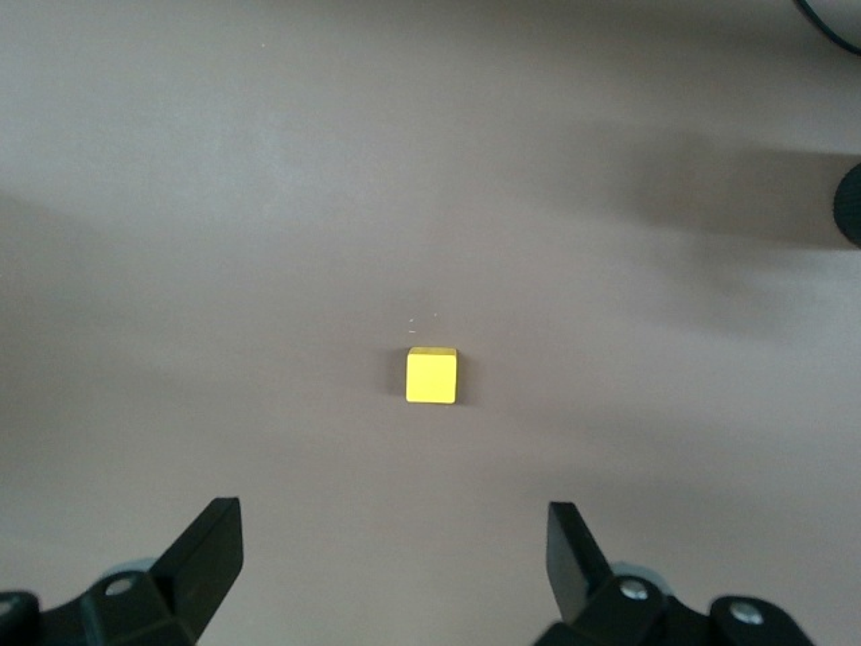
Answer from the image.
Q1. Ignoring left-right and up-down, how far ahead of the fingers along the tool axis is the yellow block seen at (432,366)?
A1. 14in

